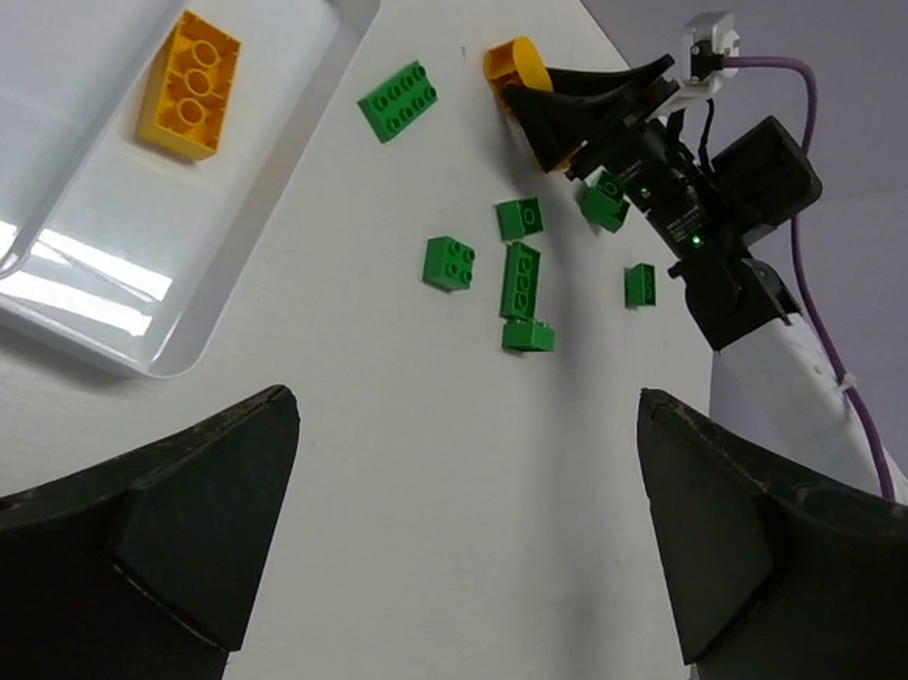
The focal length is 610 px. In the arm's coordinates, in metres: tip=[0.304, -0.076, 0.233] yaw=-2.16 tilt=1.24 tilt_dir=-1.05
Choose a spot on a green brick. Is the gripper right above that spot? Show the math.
Green brick: pixel (407, 94)
Going straight down, the gripper lands at: (105, 403)
Offset right in the image ≈ 0.168 m
Offset up in the image ≈ 0.217 m
Image right, in the arm's axes = (cos(yaw), sin(yaw)) = (cos(-2.16), sin(-2.16)) = (-0.556, -0.831)
Image up, in the arm's axes = (-sin(yaw), cos(yaw)) = (0.831, -0.556)
Move = offset right · image right + offset up · image up = 0.168 · (-0.556, -0.831) + 0.217 · (0.831, -0.556) = (0.087, -0.260) m
New position = tip + move = (0.304, -0.076) + (0.087, -0.260) = (0.391, -0.336) m
Length of the move = √(0.087² + (-0.260)²) = 0.274 m
Lined up (within 0.02 m)? 0.274 ≥ 0.02, so no
